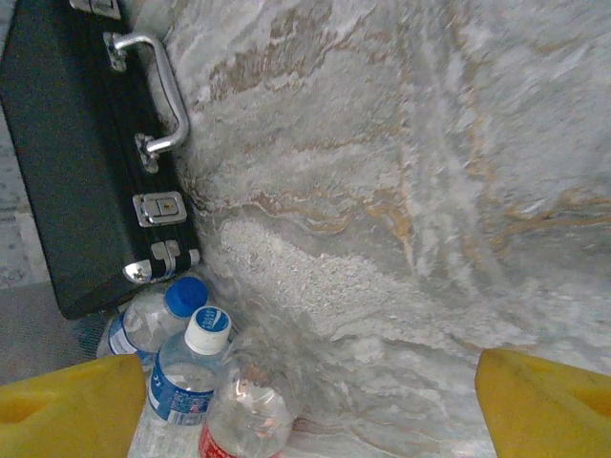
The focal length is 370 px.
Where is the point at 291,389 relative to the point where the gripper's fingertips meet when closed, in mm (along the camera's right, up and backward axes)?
(-11, -73, -157)

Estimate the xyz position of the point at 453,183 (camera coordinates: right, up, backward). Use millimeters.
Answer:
(72, 22, -182)

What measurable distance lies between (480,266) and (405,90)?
96 mm

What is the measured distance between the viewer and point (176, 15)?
0.987 feet

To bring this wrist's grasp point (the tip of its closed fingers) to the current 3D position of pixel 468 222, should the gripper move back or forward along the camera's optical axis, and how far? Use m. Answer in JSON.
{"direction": "forward", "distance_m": 0.087}

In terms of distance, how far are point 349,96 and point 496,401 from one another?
6.77 inches

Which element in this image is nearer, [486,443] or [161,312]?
[486,443]

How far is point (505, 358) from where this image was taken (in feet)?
0.27

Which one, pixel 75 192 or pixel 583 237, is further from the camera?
pixel 75 192

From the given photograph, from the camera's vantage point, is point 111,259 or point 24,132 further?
point 24,132

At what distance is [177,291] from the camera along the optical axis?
297 millimetres

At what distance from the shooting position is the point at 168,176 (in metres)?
0.32

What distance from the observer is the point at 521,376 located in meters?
0.07

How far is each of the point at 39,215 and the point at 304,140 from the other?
1.072ft

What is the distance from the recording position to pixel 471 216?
17.9 centimetres

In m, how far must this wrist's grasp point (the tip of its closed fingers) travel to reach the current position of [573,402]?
0.05

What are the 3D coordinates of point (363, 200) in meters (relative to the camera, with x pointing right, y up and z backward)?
(0.033, 0.017, -0.216)

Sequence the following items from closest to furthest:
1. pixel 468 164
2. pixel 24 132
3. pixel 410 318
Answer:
pixel 468 164, pixel 410 318, pixel 24 132

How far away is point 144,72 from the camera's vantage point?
340mm

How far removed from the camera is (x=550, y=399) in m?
0.07

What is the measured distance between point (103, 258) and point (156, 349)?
0.295ft

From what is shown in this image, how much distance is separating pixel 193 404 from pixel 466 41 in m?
0.29

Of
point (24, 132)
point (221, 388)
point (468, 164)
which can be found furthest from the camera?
point (24, 132)

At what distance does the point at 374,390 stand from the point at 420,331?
5.5 centimetres

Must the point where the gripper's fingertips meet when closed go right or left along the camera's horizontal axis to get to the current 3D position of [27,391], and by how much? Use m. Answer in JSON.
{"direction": "left", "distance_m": 0.056}

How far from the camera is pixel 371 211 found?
0.700 feet

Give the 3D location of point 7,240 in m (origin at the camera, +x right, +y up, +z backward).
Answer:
(-0.584, -0.022, -0.719)
